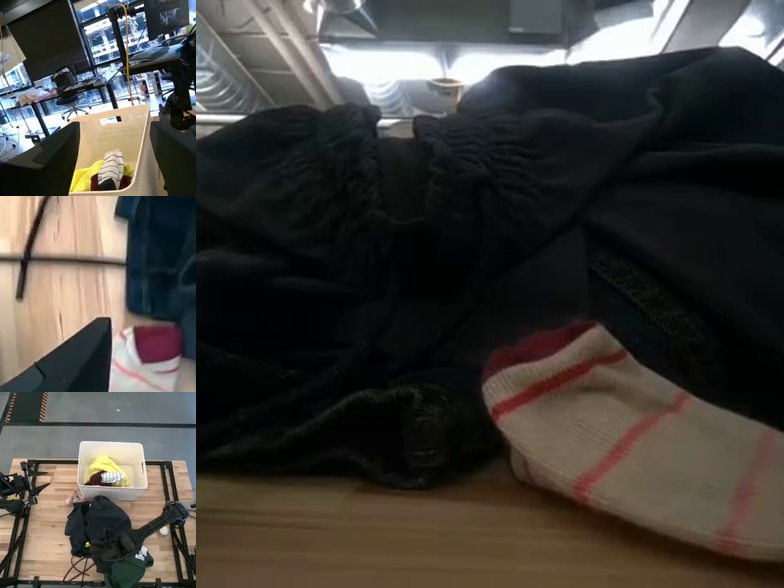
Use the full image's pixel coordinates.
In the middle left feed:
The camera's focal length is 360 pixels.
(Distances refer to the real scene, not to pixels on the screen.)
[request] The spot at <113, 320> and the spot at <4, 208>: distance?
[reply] 5.1 in
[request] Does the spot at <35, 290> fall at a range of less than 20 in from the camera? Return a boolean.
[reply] true
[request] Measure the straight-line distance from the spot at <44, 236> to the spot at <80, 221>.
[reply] 1.3 in
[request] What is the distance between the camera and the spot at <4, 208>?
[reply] 12.2 in
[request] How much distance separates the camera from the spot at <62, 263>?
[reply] 11.7 in
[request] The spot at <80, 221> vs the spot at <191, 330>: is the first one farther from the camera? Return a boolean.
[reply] true
